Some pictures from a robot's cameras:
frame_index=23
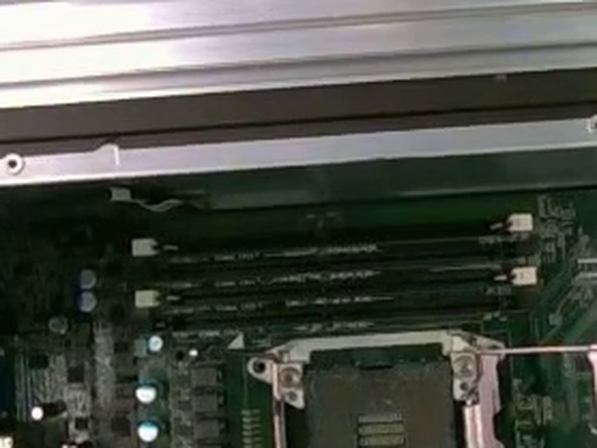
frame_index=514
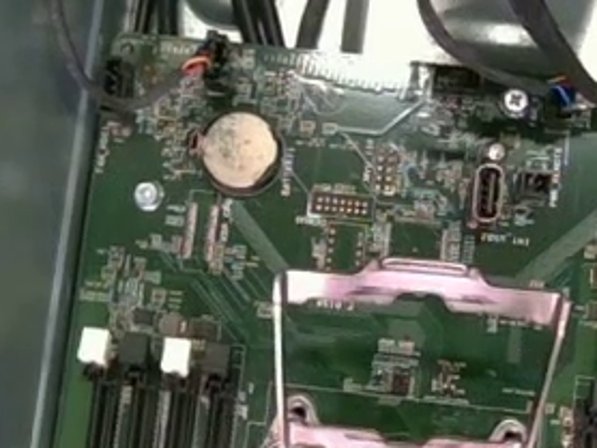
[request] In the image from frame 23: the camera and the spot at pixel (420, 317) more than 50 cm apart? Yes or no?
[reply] No.
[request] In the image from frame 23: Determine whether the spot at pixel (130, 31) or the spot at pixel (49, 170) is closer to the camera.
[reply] spot at pixel (49, 170)
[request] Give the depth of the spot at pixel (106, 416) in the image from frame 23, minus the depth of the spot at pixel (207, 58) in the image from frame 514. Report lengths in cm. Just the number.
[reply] 13.5
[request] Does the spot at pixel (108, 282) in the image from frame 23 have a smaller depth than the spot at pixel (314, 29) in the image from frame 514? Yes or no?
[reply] No.
